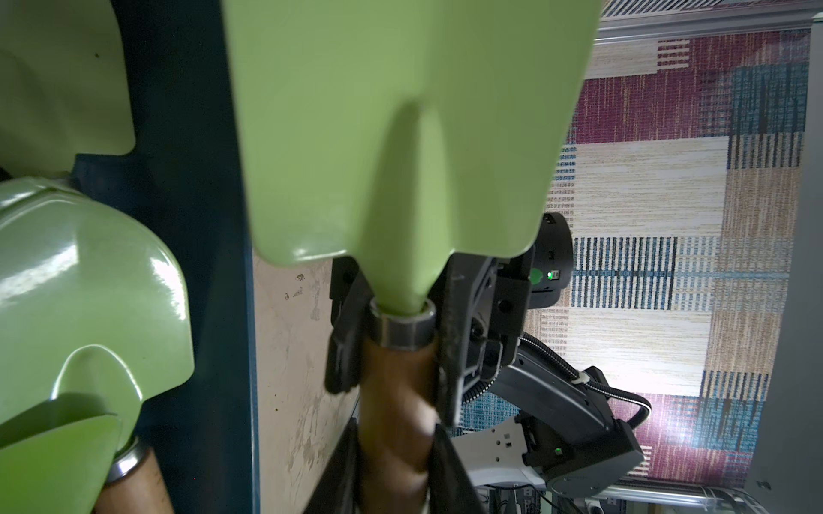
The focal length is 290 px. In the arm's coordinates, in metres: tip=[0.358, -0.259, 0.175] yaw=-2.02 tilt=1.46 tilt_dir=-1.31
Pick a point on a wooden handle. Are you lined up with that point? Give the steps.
Wooden handle: pixel (397, 401)
Spot straight below the gripper: (70, 397)
Gap right in the picture: about -0.027 m (as if seen from straight overhead; perspective puts the point's pixel right of the landing spot)
Gap up in the picture: about 0.009 m
Picture right, in the arm's axes = (cos(yaw), sin(yaw)) = (cos(-2.02), sin(-2.02)) = (-0.434, -0.901)
Picture up, in the arm's axes = (-sin(yaw), cos(yaw)) = (0.901, -0.434)
Move = gap right * picture right + gap up * picture up = -0.027 * (-0.434, -0.901) + 0.009 * (0.901, -0.434) = (0.020, 0.020) m
New position = tip + move = (0.358, -0.259) + (0.020, 0.020) = (0.378, -0.239) m
Length of the move = sqrt(0.020^2 + 0.020^2) = 0.028 m
Lined up (within 0.02 m)? 0.028 >= 0.02, so no
